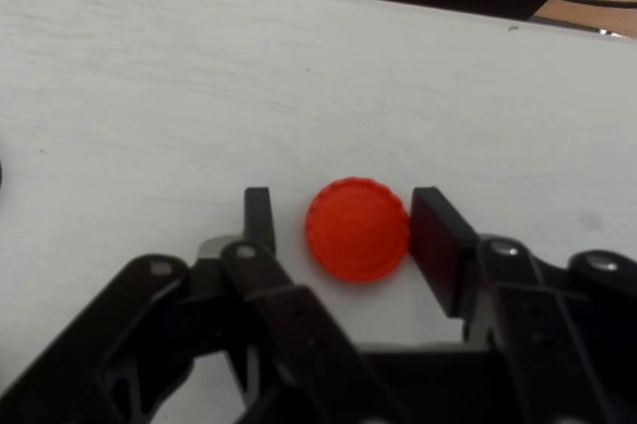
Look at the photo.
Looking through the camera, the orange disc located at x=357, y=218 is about 6.7 in away.
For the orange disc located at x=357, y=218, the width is 1.2 in.
